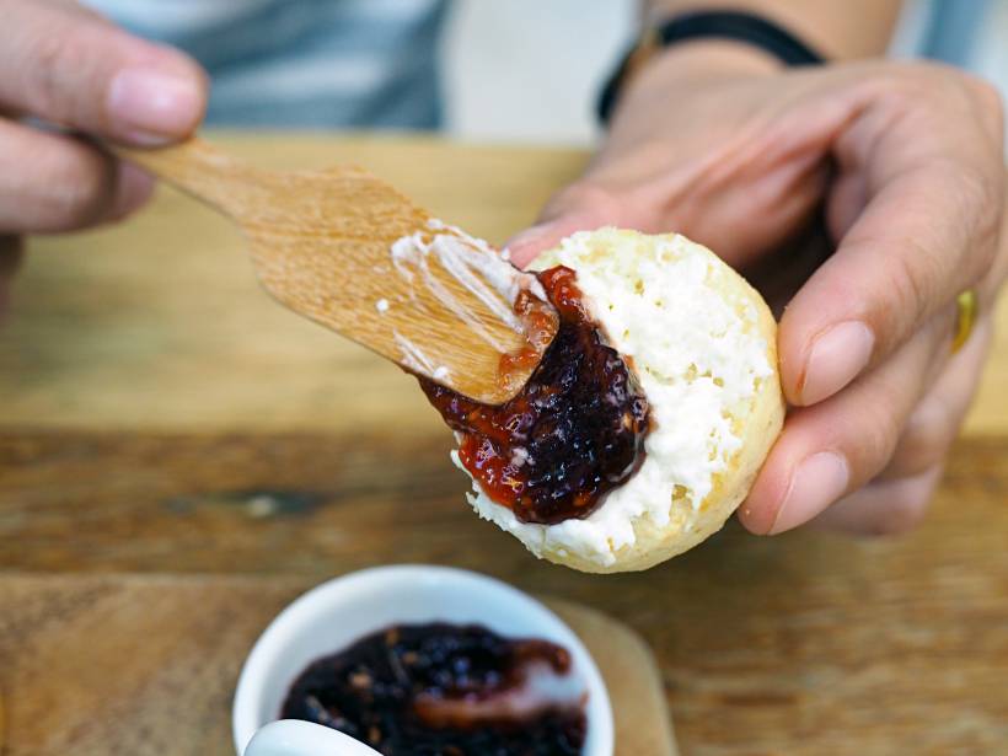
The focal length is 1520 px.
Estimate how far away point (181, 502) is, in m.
0.344
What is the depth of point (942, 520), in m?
0.357
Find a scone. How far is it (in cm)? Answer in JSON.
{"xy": [630, 407], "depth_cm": 24.6}
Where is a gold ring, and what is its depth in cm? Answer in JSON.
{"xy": [964, 318], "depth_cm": 31.5}
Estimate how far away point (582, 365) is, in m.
0.250
